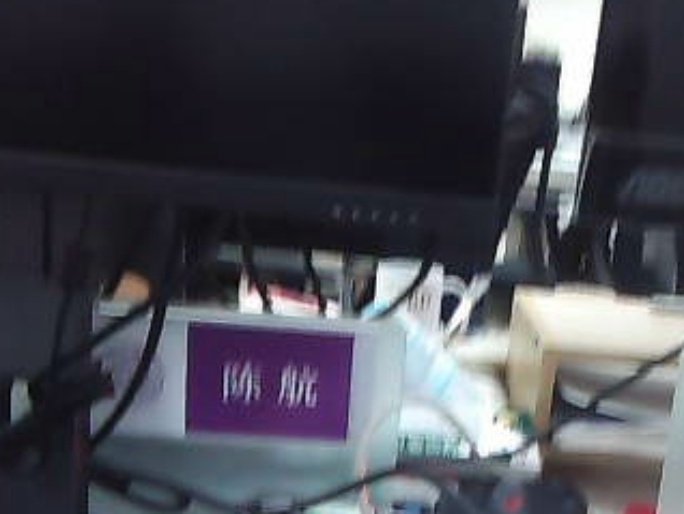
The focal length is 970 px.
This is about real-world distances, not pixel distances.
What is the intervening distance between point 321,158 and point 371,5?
0.074m

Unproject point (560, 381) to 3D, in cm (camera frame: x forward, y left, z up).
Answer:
(74.1, -16.9, -9.6)

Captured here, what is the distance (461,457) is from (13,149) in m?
0.376

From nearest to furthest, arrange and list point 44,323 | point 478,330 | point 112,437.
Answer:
point 44,323 → point 112,437 → point 478,330

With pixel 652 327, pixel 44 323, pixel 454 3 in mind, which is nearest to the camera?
pixel 454 3

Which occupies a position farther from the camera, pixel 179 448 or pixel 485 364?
pixel 485 364

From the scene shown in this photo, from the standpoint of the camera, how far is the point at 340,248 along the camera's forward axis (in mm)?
754

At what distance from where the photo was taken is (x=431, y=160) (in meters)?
0.481

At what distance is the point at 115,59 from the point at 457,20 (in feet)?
0.529

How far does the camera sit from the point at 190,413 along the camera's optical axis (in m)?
0.662

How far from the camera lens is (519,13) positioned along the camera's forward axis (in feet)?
1.544

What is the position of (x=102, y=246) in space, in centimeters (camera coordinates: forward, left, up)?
(57.4, 13.5, 0.5)

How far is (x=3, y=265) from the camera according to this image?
1.903ft

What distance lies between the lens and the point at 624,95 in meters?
0.757

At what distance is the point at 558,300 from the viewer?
88.4 centimetres

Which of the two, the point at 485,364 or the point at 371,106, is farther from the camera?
the point at 485,364

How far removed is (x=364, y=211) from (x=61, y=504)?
0.904ft

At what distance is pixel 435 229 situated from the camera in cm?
48.7

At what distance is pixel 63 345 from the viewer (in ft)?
1.864

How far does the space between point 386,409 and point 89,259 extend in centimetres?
22.4

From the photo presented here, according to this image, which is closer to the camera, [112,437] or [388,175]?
[388,175]

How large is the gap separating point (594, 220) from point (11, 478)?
47.0cm

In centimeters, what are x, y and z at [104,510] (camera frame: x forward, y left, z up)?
(66.7, 16.0, -17.2)
